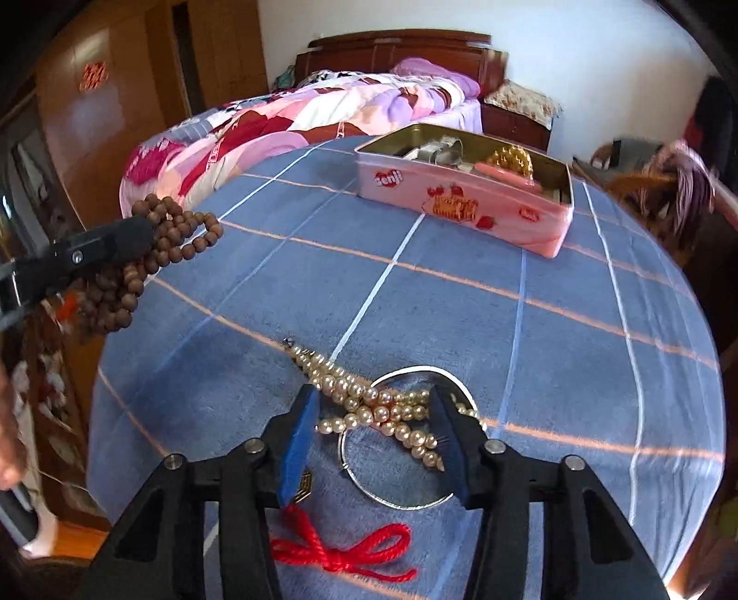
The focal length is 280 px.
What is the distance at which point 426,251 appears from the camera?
19.9 cm

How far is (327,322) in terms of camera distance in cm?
16.2

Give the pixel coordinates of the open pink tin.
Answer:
[466, 199]

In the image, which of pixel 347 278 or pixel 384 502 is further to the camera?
pixel 347 278

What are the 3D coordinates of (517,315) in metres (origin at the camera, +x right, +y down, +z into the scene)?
(0.089, -0.002, 0.159)

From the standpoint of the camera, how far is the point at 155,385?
127mm

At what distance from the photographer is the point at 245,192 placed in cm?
27.1

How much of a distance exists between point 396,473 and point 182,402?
11.5cm

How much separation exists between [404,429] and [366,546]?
53 millimetres

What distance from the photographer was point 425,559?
80mm

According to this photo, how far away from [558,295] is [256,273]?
0.217m

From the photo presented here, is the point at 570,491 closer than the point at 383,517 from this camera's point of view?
Yes

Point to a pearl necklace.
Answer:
[369, 406]

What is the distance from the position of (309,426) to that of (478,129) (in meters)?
2.084

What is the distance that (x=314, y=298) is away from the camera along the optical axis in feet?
0.573

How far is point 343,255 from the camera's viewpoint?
200 millimetres

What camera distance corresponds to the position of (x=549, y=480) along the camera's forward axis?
62mm

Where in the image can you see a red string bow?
(342, 554)

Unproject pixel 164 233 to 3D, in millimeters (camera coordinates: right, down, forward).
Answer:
(-98, -40, 103)

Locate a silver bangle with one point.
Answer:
(401, 499)

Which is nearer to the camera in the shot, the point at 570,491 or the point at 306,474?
the point at 570,491
